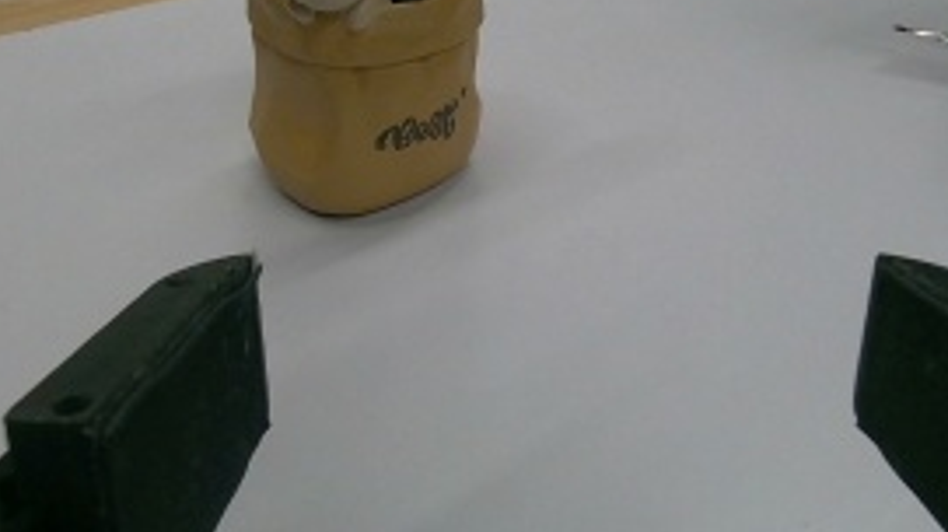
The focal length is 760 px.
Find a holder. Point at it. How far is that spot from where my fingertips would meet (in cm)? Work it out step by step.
Where the fingertips would meet: at (548, 301), depth ≈ 11.4 cm
Holder: at (365, 96), depth ≈ 24.4 cm
Ahead = object depth - fingertip depth = 24.4 - 11.4 = 13.0 cm
Right of the fingertips ≈ -4.8 cm
Down from the fingertips ≈ -5.7 cm
Total distance = √(ahead² + right² + down²) = √(13.0² + (-4.8)² + (-5.7)²) = 15.0 cm
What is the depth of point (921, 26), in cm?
43.0
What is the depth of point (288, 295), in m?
0.246
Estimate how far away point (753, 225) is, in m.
0.286
